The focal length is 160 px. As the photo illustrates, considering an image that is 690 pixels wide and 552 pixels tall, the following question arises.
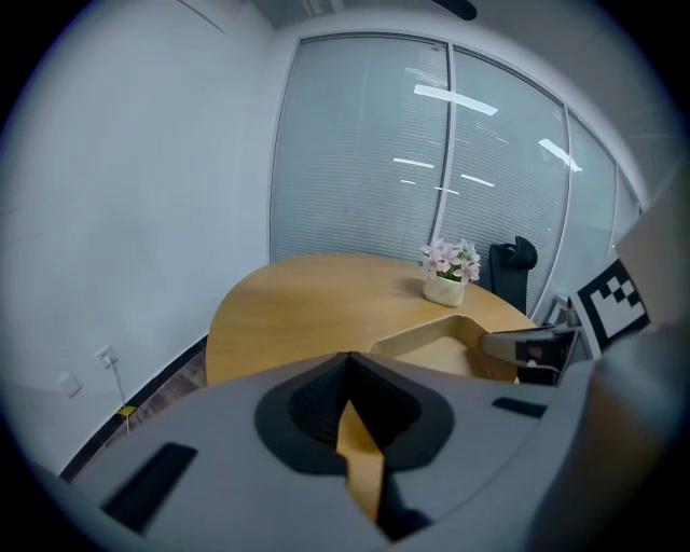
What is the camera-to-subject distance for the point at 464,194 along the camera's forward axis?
75.5 centimetres

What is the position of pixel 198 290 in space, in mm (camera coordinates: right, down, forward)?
(-789, 77, 697)

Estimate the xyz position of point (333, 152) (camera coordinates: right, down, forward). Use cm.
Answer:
(-7.0, -70.8, 79.7)

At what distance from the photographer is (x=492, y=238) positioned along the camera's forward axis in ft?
2.625

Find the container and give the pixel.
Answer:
(438,348)

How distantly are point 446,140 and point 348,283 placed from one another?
98.2 centimetres

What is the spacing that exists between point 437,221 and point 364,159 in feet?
1.767

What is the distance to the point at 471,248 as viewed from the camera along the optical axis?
41.2cm

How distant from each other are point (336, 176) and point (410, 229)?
520mm

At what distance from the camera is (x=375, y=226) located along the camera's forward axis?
0.913m

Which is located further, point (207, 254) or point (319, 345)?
point (207, 254)

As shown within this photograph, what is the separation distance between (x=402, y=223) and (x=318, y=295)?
2.374 ft

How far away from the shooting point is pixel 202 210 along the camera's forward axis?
63.9 cm

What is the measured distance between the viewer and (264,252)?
1.060 metres

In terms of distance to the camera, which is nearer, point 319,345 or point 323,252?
point 319,345

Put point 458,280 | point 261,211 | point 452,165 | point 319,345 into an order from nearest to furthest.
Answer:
1. point 319,345
2. point 458,280
3. point 452,165
4. point 261,211

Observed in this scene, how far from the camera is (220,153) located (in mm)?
625

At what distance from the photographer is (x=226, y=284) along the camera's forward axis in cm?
87.8
